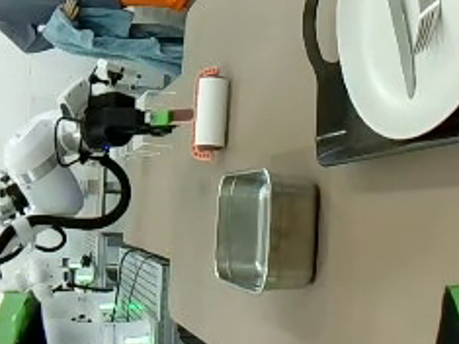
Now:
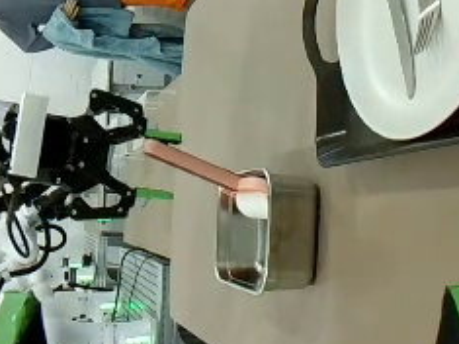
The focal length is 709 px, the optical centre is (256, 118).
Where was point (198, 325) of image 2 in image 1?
[197, 325]
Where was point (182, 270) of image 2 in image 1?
[182, 270]
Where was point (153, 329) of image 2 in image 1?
[152, 329]
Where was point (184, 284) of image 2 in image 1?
[184, 284]
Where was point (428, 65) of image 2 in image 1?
[428, 64]
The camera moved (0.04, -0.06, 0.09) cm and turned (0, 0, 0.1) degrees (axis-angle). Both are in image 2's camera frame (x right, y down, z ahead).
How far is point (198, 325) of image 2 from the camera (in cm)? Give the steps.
Same point in image 1: (197, 325)
Lens distortion: too large to triangulate
Estimated depth ≈ 107.8 cm
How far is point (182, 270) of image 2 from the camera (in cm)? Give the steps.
Same point in image 1: (182, 270)
Lens distortion: small
Corrected for the turn = (182, 270) rotated by (0, 0, -0.1) degrees = (182, 270)
Disparity in x = 182 - 182 = 0 px, too small to triangulate
Estimated depth ≈ 120.4 cm
